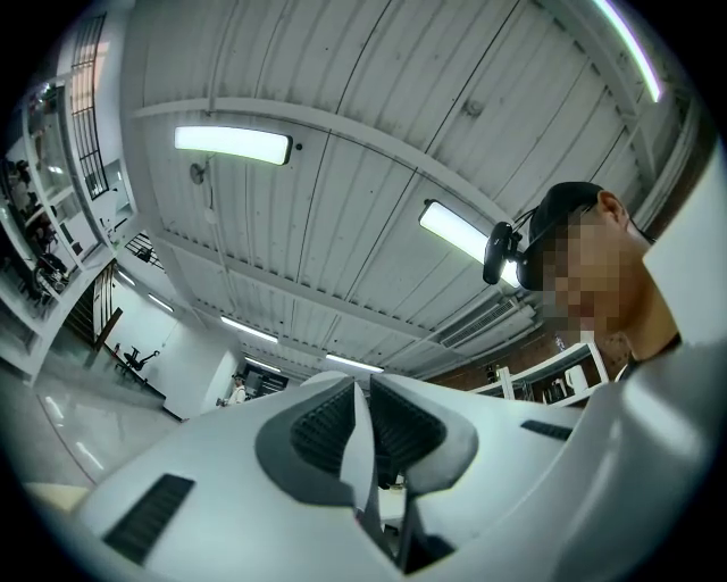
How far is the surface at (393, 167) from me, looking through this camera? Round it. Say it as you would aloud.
One hundred twenty centimetres

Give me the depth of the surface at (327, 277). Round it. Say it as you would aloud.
Two hundred twenty-three centimetres

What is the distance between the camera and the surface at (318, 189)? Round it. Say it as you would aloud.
One hundred forty-one centimetres

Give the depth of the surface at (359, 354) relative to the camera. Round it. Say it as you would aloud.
Three hundred eighty-five centimetres

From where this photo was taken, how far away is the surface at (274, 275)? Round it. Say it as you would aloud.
Two hundred twenty-seven centimetres

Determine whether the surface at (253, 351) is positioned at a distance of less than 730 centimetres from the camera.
Yep

